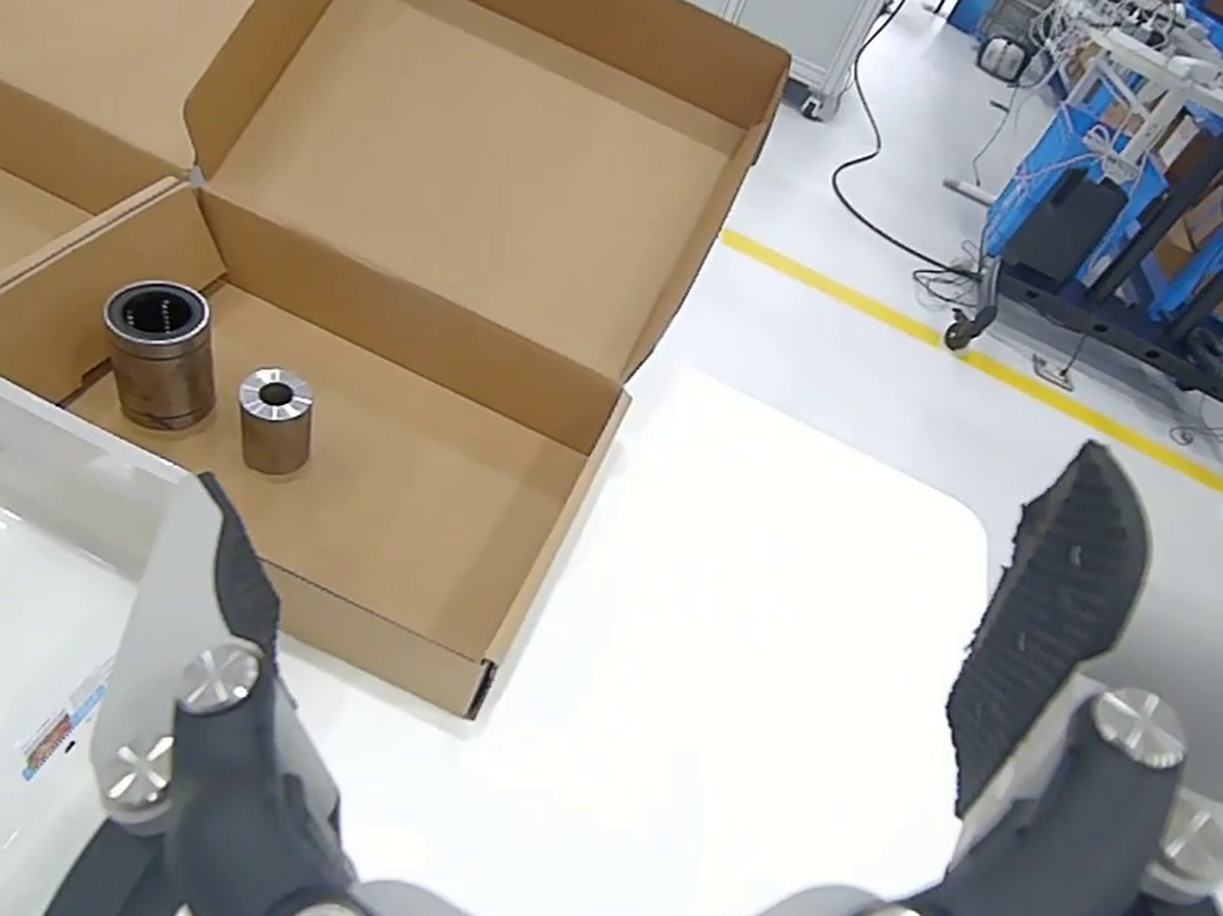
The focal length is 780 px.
Q1. Please estimate how far the dark sleeve at column 161, row 349 lies from the steel bushing at column 273, row 417.
a. 2.6 inches
b. 1.3 inches
A1. a. 2.6 inches

Q2. Give me the longest visible dimension of the dark sleeve.
a. 4.8 inches
b. 3.3 inches
A2. b. 3.3 inches

